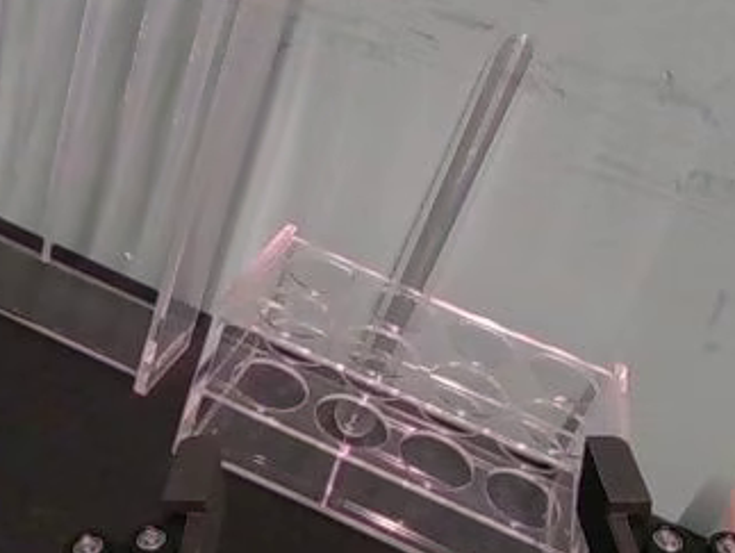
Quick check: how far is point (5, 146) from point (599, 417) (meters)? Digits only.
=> 0.301
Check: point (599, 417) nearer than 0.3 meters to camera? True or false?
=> false
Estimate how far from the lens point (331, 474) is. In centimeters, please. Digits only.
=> 35.5
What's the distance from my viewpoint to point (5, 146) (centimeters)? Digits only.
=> 42.7
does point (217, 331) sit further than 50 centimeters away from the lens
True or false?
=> false
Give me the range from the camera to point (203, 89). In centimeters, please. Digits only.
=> 38.5
